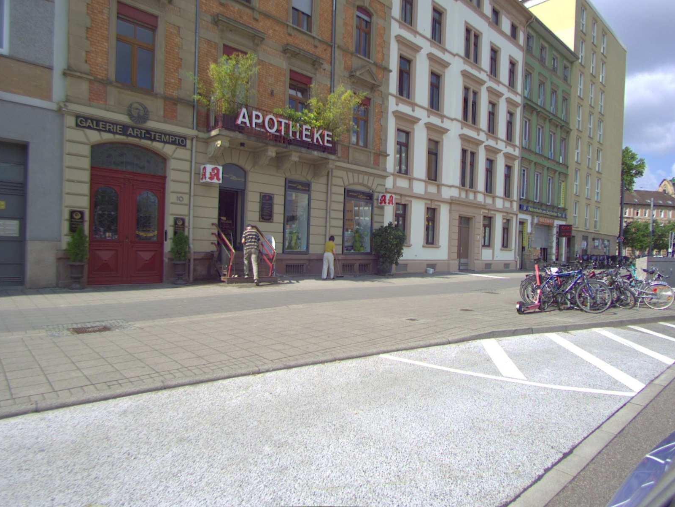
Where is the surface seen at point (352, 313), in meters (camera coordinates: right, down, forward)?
(0.28, 1.11, 8.12)

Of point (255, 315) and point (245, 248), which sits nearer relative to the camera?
point (255, 315)

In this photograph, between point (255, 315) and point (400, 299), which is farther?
point (400, 299)

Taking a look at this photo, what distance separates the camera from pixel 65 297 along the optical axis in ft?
29.7

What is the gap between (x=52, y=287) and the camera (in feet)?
34.7

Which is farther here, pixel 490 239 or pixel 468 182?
pixel 490 239

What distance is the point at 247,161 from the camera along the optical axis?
47.4ft

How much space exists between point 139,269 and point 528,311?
10.5 m

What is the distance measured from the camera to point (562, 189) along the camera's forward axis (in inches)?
1396

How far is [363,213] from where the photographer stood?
19228mm

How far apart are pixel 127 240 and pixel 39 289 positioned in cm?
259

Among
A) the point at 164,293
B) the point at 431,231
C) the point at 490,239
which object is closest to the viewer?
the point at 164,293

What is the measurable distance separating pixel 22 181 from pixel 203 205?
479cm

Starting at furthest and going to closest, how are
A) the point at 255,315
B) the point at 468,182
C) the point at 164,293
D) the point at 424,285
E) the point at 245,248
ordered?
the point at 468,182, the point at 424,285, the point at 245,248, the point at 164,293, the point at 255,315

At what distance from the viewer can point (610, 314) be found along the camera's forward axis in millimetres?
9257

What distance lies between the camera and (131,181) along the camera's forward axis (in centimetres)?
1202

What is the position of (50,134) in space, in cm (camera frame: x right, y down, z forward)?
(-741, -295, 1052)

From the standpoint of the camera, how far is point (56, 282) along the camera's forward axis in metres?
10.7

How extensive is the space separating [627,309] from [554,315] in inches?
119

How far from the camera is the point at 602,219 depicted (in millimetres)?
41493

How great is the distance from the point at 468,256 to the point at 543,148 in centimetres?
1290

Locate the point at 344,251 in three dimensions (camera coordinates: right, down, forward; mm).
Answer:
(287, -102, 17687)

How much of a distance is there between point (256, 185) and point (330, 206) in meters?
3.53
